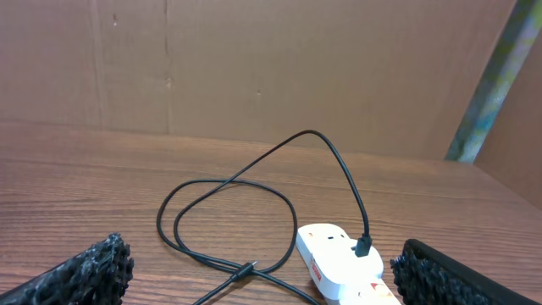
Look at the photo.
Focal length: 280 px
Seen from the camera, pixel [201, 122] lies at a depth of 0.612 metres.
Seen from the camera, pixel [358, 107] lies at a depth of 0.607 metres.
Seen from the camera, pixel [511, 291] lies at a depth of 0.061 metres.
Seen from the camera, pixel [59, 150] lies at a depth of 0.501 metres.
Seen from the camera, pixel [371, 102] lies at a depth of 0.603 metres.
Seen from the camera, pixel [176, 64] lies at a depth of 0.564 metres.
